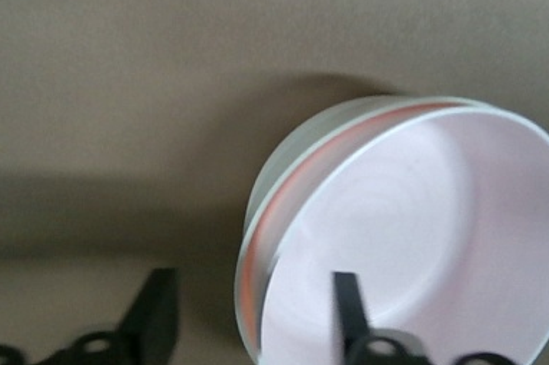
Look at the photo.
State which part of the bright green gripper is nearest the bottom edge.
The gripper is black, not green
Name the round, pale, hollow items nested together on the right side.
Stacked bowls
Are you pointing at the white bowl at pixel x=252, y=228 closely enough that the miss is under 4.6 cm?
yes
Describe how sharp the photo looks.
Slightly blurry and grainy
Along the approach direction, how far must the gripper still advance to reach the pink bowl at pixel x=442, y=222, in cm? Just the number.
4.8
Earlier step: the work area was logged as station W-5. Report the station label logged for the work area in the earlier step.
W-5
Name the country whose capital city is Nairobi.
Nairobi is the capital of Kenya.
